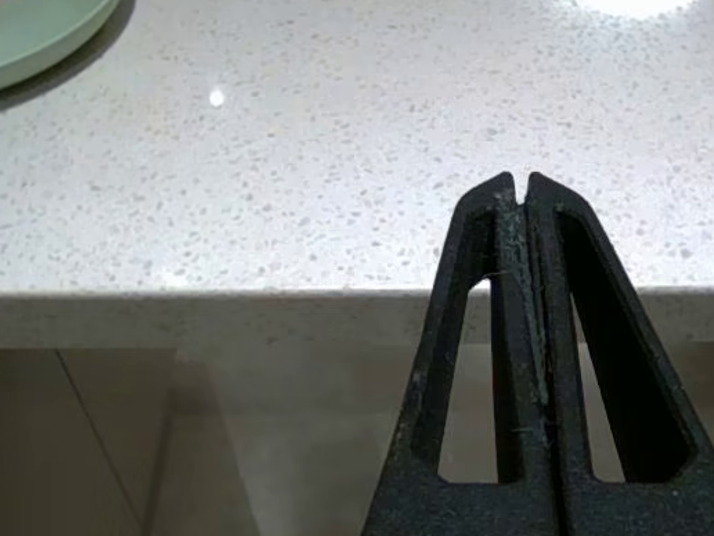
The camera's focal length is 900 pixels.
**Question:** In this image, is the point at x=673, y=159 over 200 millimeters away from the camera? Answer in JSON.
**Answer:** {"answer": true}

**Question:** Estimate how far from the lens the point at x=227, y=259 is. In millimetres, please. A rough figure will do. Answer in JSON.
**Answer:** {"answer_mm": 379}

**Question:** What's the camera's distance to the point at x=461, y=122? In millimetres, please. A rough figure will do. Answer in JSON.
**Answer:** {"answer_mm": 432}

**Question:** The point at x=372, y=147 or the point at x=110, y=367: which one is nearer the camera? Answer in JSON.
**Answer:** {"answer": "point at x=372, y=147"}

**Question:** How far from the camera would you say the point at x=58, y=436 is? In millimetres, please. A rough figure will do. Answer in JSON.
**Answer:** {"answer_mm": 856}

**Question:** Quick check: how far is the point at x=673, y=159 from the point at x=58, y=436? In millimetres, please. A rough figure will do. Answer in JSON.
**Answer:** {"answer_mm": 646}

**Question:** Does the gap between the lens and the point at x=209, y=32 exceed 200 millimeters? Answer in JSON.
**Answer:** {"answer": true}

